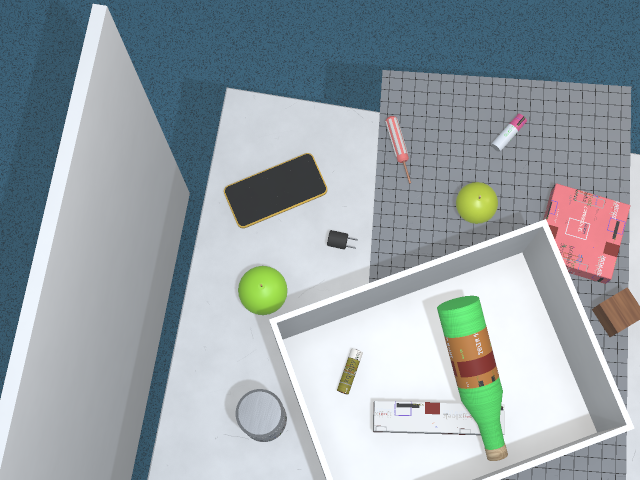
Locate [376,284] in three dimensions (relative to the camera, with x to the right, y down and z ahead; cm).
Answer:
(7.6, 6.0, 153.4)

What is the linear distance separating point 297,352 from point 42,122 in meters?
1.149

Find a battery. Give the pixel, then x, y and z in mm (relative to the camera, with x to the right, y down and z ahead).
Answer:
[349,371], at (43, 191, 1657)

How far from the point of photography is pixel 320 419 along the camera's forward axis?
1.659 m

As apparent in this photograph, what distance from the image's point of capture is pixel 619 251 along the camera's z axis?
171.6cm

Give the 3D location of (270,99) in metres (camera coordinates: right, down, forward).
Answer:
(-0.077, -0.219, 1.775)

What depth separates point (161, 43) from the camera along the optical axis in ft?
8.557

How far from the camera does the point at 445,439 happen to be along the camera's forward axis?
1652mm

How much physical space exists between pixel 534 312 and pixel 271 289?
39.3 centimetres

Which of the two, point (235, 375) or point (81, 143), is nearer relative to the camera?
point (81, 143)

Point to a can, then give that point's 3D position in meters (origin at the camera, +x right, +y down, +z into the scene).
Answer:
(261, 415), at (-0.079, 0.238, 1.545)

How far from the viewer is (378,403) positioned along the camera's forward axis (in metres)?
1.628

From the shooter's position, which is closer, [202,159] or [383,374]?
[383,374]

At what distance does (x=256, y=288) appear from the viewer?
5.383ft

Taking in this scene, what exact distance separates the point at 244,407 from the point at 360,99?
1.179 metres

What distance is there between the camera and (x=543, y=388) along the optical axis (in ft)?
5.472

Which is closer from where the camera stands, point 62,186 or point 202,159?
point 62,186

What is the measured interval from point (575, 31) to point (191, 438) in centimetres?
144.4

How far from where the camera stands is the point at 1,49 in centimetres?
260.7
